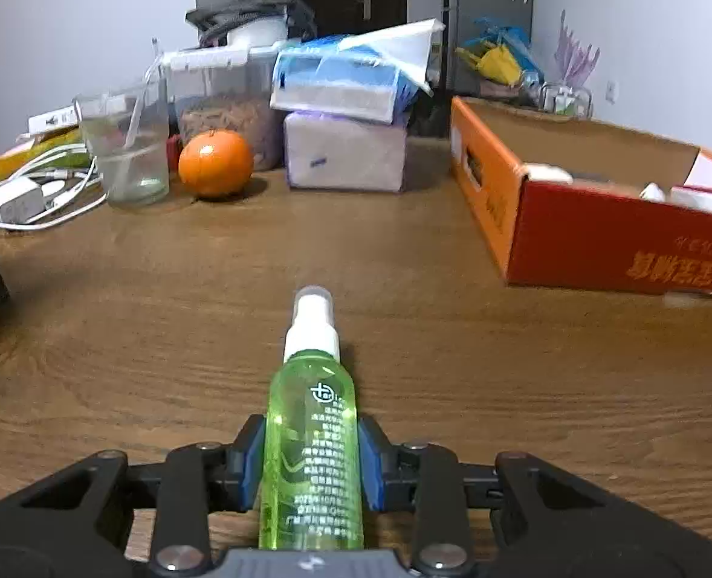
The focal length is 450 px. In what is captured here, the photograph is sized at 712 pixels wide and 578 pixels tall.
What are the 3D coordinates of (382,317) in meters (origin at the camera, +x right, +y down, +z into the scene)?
(0.014, 0.015, 0.240)

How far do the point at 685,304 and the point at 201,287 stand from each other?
328 mm

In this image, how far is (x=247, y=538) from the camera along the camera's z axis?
0.449 ft

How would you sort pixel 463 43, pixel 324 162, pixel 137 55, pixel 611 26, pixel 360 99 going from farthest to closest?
pixel 463 43 > pixel 137 55 > pixel 611 26 > pixel 324 162 > pixel 360 99

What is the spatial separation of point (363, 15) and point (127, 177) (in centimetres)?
441.7

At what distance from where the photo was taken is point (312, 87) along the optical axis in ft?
1.099

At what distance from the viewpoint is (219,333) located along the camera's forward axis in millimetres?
227

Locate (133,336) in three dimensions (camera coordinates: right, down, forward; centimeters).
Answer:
(-12.0, 2.5, 22.2)

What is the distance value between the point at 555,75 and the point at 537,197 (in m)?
2.369

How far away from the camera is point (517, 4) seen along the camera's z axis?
7.641ft

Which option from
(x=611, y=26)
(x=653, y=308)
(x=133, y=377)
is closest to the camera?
(x=133, y=377)

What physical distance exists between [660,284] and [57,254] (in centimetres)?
44.2

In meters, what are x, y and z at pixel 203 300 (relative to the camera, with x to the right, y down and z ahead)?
(-0.087, 0.006, 0.249)

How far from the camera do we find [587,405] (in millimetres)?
191

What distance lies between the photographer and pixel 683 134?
1.066 metres

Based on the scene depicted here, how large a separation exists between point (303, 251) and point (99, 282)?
139 mm

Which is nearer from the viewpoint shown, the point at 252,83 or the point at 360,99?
the point at 360,99

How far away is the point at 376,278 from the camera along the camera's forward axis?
272 millimetres

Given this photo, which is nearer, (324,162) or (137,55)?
(324,162)

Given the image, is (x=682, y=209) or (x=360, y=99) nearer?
(x=682, y=209)

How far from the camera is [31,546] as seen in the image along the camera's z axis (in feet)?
0.153

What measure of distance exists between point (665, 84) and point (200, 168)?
1517 millimetres

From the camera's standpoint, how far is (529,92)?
184.9 cm
